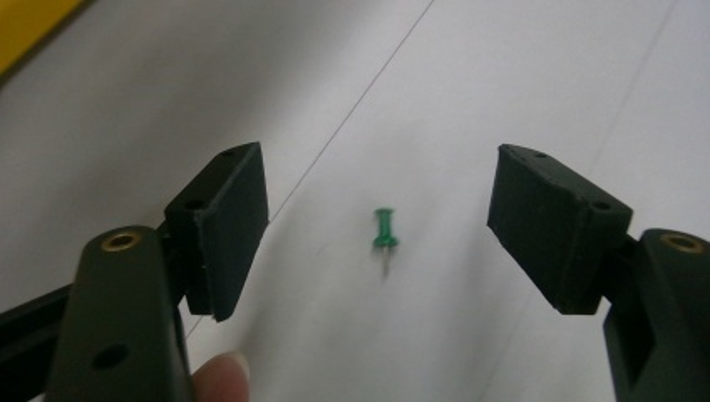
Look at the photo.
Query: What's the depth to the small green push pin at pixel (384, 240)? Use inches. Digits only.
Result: 4.9
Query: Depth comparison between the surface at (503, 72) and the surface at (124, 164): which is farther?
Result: surface at (503, 72)
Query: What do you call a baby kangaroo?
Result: A joey
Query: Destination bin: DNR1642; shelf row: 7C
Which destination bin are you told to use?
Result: The destination bin is DNR1642.
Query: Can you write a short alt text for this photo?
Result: A green push pin lies on a white surface between two dark gripper jaws.
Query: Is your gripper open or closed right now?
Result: My gripper is open.
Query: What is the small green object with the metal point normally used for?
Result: It is normally used to fasten paper or notes to a board or wall.
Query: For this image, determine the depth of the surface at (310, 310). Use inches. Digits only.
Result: 4.8
